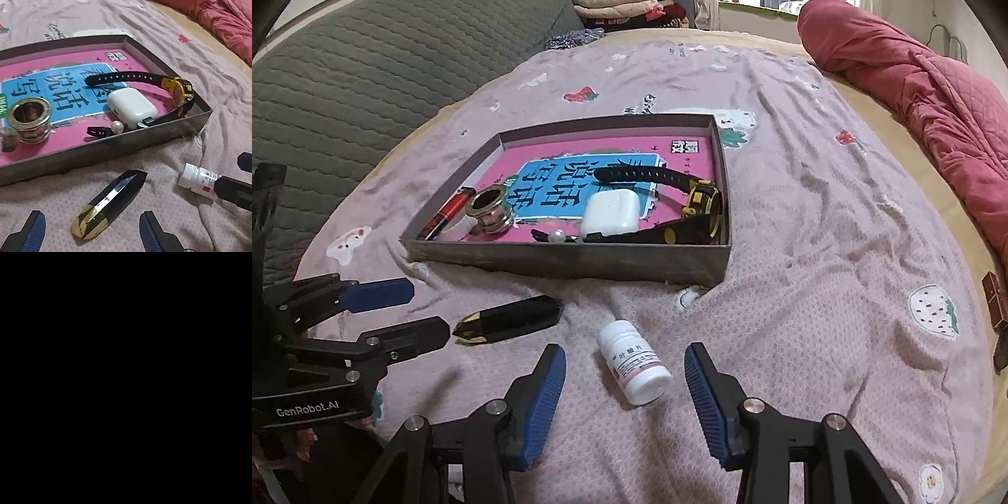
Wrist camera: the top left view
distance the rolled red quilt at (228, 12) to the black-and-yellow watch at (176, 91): 74.8cm
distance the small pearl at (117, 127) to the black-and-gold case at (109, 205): 7.4cm
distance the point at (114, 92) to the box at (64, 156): 10.4cm
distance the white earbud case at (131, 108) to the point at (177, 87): 7.2cm
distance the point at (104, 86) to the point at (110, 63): 6.9cm
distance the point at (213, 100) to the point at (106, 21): 34.8cm
